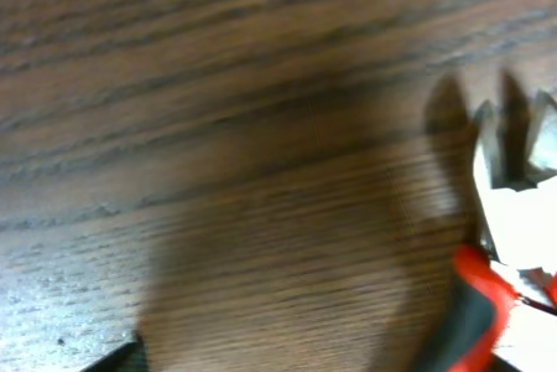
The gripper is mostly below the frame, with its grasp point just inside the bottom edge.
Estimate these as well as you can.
Prompt: For alignment with the pliers @ (527, 238), what lateral step should the arm take (centimeters)? Just the number. Positive means left.
Response: -4.1

